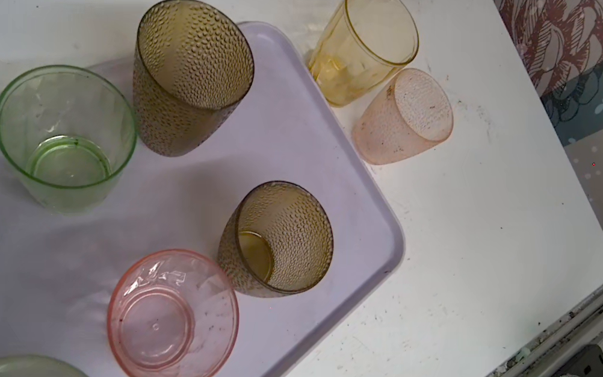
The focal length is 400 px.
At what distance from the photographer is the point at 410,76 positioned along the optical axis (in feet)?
1.29

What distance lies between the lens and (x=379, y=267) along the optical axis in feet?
1.31

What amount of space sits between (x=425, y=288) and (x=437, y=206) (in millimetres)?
94

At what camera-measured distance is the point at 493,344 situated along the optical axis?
0.44 m

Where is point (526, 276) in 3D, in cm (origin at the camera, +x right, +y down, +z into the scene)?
(27.1, 10.1, 50.8)

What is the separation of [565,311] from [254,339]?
16.70 inches

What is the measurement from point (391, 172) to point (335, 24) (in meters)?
0.16

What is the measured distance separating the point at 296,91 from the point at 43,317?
29.3 centimetres

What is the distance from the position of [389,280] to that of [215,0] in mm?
314

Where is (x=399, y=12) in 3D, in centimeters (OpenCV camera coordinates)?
(9.2, -15.6, 40.7)

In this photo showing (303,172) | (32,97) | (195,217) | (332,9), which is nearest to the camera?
(32,97)

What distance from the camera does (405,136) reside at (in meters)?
0.38

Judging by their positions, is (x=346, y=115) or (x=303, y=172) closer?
(x=303, y=172)

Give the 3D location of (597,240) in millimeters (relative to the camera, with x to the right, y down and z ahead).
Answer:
(422, 72, 610)

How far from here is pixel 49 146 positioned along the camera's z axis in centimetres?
28.6

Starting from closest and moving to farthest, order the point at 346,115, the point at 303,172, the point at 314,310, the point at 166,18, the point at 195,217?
the point at 166,18
the point at 195,217
the point at 314,310
the point at 303,172
the point at 346,115

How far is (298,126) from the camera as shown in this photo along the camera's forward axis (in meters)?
0.41

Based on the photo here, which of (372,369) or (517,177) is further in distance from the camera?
(517,177)

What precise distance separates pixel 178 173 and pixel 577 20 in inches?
25.78

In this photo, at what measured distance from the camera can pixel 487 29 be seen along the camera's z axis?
65.1cm

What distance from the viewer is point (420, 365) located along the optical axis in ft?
1.27

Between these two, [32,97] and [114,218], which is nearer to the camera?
[32,97]

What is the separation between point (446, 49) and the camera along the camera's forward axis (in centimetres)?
58.1
